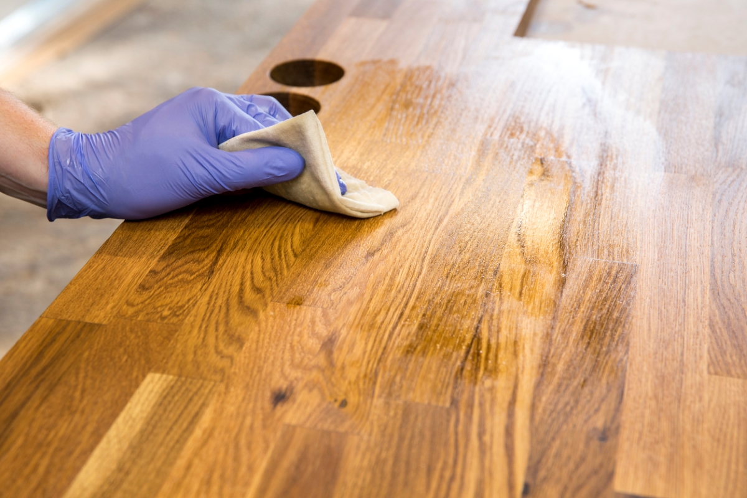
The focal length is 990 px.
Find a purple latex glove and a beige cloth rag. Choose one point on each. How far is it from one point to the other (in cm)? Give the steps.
Purple latex glove: at (165, 157), depth ≈ 71.1 cm
Beige cloth rag: at (314, 170), depth ≈ 69.1 cm
Offset in the image plane ≈ 10.8 cm
Depth offset = 71.1 - 69.1 = 2.0 cm
Straight-line distance = √(offset in the image plane² + depth offset²) = √(10.8² + 2.0²) = 11.0 cm
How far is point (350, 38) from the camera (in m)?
0.945
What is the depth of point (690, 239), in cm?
67.7
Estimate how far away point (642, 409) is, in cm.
57.7
